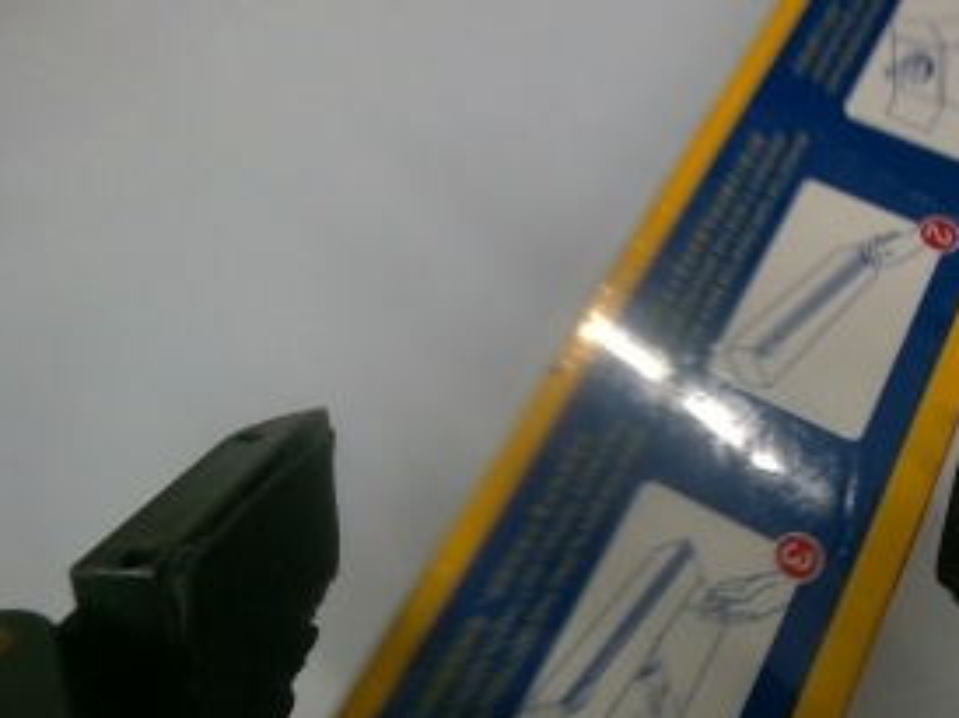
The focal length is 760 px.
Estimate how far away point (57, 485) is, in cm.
15.7
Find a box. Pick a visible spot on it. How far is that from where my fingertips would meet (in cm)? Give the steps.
Where the fingertips would meet: at (622, 464), depth ≈ 11.2 cm
Box: at (733, 457), depth ≈ 10.1 cm
Ahead = object depth - fingertip depth = 10.1 - 11.2 = -1.1 cm
Right of the fingertips ≈ 1.4 cm
Down from the fingertips ≈ -0.2 cm
Total distance = √(ahead² + right² + down²) = √((-1.1)² + 1.4² + (-0.2)²) = 1.8 cm
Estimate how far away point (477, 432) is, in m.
0.161
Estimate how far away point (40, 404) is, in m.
0.163
